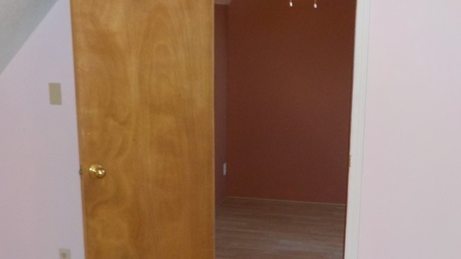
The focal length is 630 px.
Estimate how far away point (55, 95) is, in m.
3.343
